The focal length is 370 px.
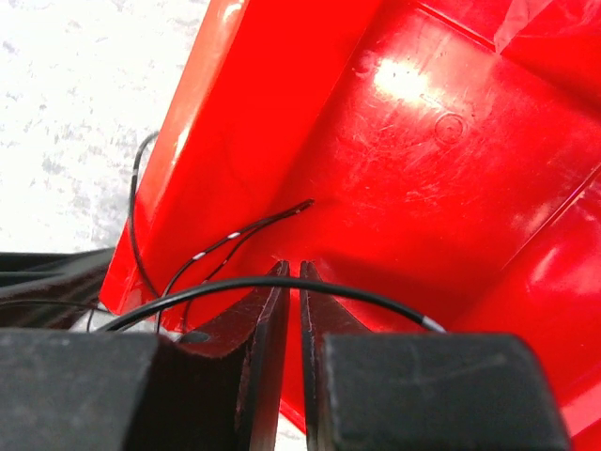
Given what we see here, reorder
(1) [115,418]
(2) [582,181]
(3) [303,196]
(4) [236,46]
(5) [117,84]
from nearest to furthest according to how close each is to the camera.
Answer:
(1) [115,418] < (4) [236,46] < (2) [582,181] < (3) [303,196] < (5) [117,84]

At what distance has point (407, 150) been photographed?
0.144 metres

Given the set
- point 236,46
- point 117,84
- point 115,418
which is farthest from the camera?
point 117,84

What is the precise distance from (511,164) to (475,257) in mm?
38

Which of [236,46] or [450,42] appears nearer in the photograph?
[236,46]

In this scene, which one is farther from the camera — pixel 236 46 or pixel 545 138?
pixel 545 138

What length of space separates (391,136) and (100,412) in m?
0.133

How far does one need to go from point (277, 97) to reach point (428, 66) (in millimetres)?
57

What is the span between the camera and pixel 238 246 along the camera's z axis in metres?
0.171

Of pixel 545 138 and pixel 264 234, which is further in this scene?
pixel 264 234

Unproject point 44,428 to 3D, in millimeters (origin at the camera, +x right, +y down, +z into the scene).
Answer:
(-21, 16, 29)

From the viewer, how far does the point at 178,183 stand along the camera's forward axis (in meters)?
0.118

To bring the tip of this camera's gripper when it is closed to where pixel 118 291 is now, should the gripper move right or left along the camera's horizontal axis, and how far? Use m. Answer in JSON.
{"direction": "left", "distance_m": 0.064}

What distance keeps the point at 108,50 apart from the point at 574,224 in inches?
8.93

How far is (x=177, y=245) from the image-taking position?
137 mm

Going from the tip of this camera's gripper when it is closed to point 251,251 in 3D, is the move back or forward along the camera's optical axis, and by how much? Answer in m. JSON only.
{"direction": "forward", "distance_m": 0.031}

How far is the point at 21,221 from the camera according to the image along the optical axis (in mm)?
251

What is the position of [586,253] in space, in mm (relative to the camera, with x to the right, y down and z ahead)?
(100, 11, 131)

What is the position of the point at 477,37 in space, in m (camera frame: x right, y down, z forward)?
(0.059, -0.065, 0.127)

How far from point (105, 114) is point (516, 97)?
199 millimetres

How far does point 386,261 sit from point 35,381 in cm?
13.9

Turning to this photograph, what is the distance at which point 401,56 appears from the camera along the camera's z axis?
0.137 metres

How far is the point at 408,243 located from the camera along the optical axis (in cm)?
15.2

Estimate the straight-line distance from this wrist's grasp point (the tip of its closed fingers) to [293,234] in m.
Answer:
0.025

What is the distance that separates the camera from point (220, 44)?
10.1 cm

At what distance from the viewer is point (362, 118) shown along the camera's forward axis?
146mm

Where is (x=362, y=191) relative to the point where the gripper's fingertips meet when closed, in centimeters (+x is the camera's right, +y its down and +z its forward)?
(2.8, -3.2, 0.4)
